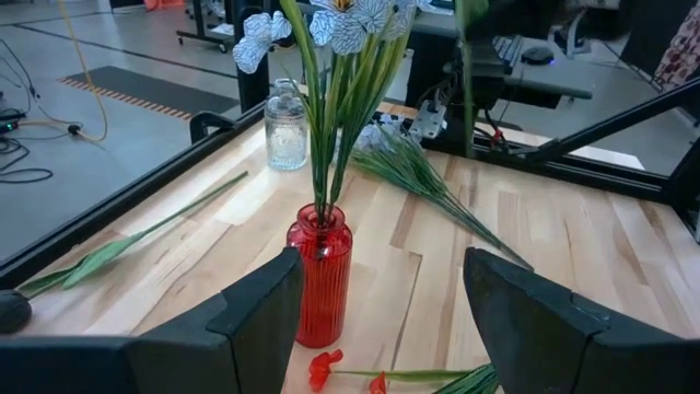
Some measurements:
### How far to go forward till I'm level with the dark bud at pixel 18,313?
14.8 cm

### In the direction the gripper is pointing, how far off is the bloom at pixel 266,29?
13.0 cm

### Find: distance between gripper tips and the red vase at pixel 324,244.
14.9 cm

### Determine the lateral and vertical displacement of the end effector required to align it with the dark bud at pixel 18,313 in the gripper's own frame.
left 29.3 cm; down 13.5 cm

